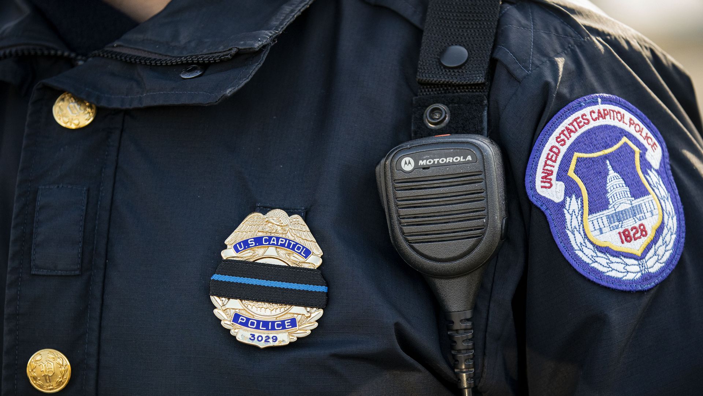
<question>What's the distance to the gold badge at [269, 281] from the camera position in m?</question>
<answer>0.478 metres</answer>
<question>What's the distance to the surface at [384, 53] from the camera position in m?</question>
<answer>0.511 metres</answer>
<question>What's the distance to the surface at [448, 48] from the camera position in m?</question>
<answer>0.490 metres</answer>
<question>What's the distance to the surface at [240, 261] from the camera position in m?</question>
<answer>0.480 metres</answer>
<question>What's the distance to the surface at [482, 109] from the camera position in m?</question>
<answer>0.479 metres</answer>
<question>Not the pixel distance, the real one: how far is the surface at [482, 109] from the gold badge at [269, 281] in m?</question>
<answer>0.148 metres</answer>
<question>The surface at [240, 261] from the surface at [448, 48], distance in m?</question>
<answer>0.164 metres</answer>
